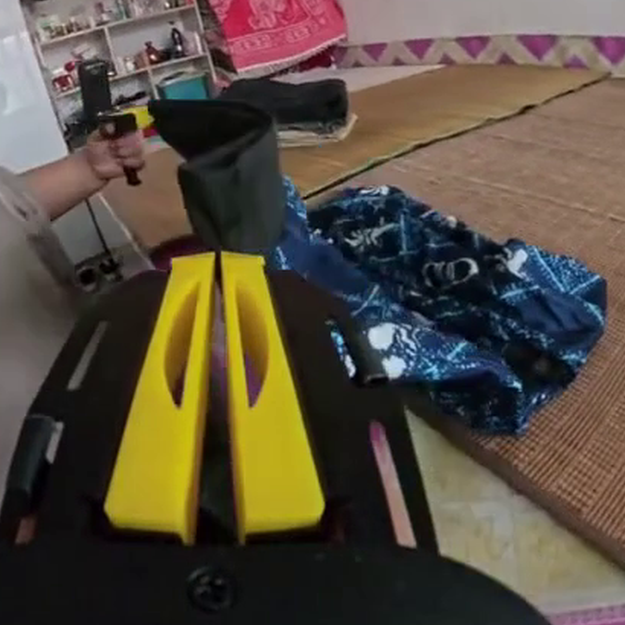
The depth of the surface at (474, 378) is 36.7 cm.
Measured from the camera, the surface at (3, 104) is 168.7 cm away.
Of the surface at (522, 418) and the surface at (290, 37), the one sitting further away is the surface at (290, 37).
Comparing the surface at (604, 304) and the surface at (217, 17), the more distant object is the surface at (217, 17).
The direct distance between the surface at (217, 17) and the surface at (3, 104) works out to 140.7 cm.
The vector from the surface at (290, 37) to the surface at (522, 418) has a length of 281.2 cm.
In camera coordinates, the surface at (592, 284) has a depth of 43.3 cm.
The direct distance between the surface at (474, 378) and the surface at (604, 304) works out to 18.1 cm.
